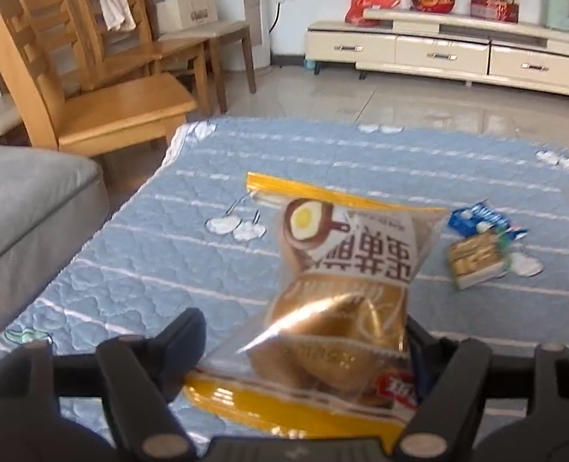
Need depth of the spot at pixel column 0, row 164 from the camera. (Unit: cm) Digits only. 74.8
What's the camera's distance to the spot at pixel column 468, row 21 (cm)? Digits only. 205.1
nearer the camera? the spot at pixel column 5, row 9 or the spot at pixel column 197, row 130 spot at pixel column 197, row 130
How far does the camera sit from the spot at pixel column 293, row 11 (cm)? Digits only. 259.6
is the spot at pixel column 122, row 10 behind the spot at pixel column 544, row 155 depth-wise yep
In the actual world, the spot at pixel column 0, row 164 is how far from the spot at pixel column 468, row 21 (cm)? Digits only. 226.8
